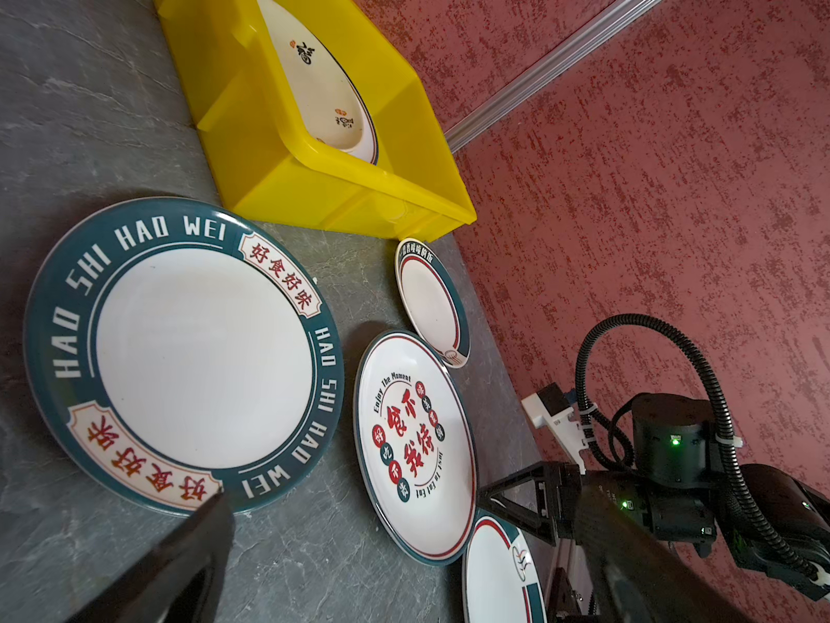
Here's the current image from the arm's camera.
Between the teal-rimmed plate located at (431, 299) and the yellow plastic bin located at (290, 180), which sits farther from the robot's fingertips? teal-rimmed plate
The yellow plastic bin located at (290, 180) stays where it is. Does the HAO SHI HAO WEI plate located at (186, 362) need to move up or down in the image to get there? up
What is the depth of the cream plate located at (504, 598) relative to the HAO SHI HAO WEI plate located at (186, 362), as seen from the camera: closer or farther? farther
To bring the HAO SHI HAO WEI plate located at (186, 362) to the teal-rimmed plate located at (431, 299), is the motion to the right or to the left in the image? right
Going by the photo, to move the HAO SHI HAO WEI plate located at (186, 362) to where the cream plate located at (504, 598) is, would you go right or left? right
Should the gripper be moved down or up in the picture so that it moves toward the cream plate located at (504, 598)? down
